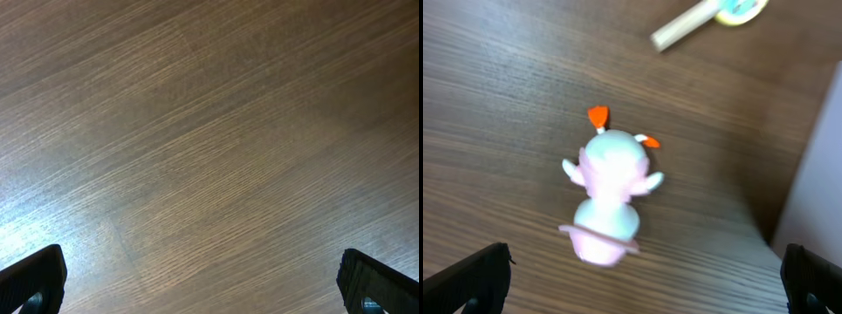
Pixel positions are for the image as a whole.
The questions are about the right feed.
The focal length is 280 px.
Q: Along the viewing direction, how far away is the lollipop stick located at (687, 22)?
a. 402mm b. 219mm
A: b
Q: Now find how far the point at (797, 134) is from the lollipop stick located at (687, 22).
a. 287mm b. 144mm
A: b
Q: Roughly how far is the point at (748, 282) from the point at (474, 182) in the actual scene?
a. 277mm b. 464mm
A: a
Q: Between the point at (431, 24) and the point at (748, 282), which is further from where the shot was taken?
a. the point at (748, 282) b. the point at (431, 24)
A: a
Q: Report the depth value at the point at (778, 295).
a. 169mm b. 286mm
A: b
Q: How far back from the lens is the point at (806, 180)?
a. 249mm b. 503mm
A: a
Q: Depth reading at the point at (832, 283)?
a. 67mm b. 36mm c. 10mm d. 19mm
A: a
